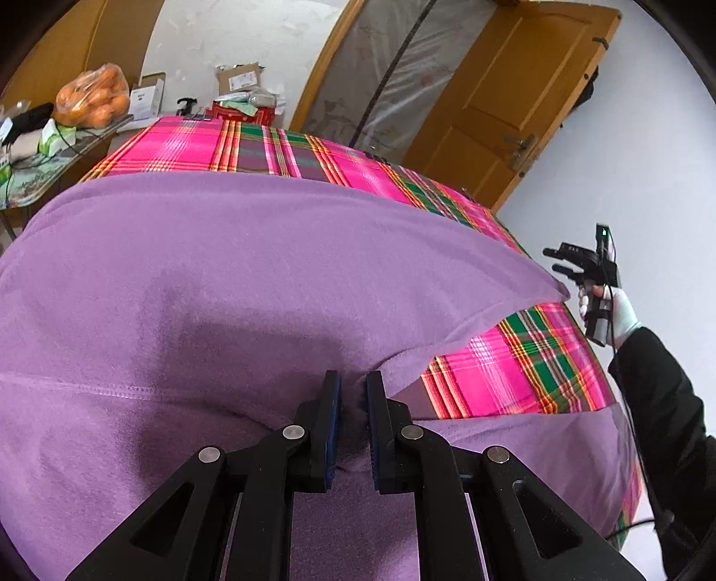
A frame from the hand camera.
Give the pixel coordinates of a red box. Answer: x=242, y=112
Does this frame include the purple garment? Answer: yes
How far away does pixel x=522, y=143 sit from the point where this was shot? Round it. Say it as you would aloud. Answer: eighty centimetres
